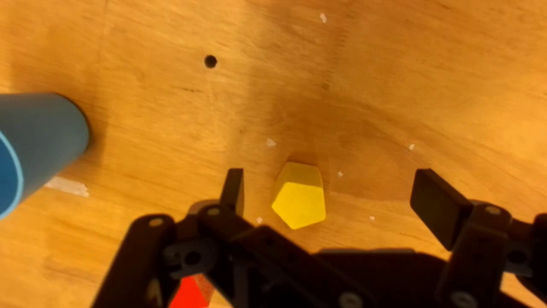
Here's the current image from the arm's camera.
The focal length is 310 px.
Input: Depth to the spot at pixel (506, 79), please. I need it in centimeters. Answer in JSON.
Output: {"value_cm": 22.5}
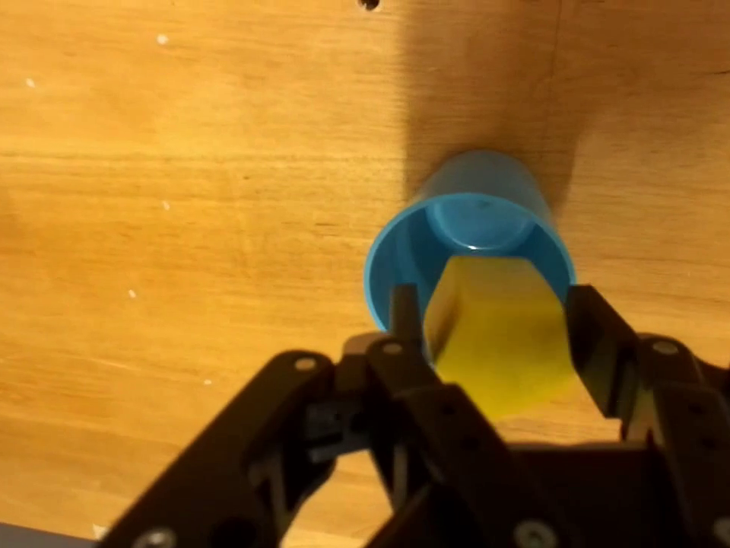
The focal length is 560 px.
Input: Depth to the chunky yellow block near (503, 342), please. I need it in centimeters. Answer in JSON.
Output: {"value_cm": 15.5}
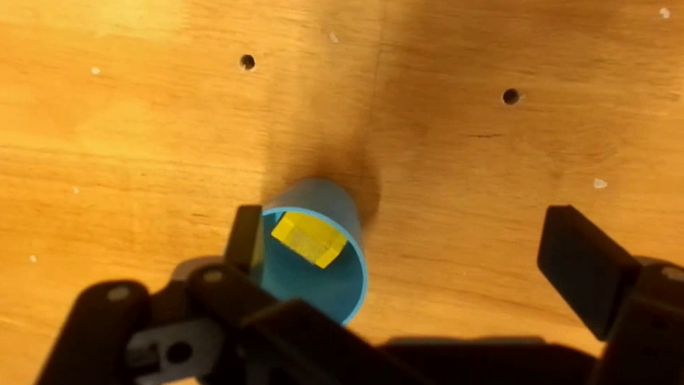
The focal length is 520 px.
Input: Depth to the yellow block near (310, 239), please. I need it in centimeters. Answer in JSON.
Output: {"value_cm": 30.3}
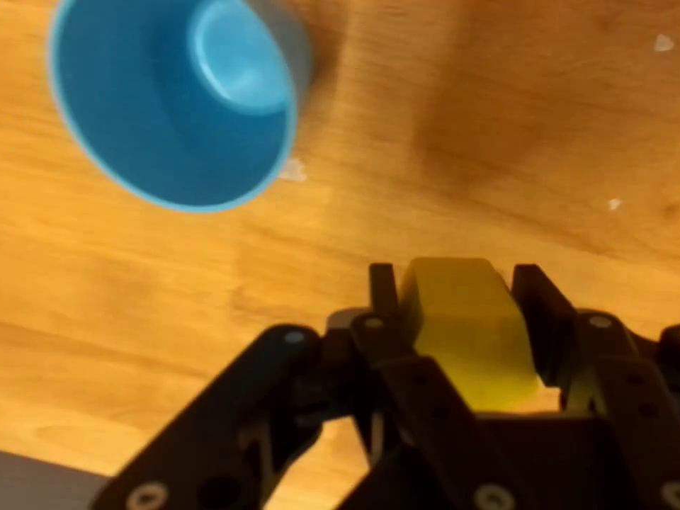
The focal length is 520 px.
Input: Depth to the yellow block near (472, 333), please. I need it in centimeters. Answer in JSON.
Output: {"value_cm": 13.6}
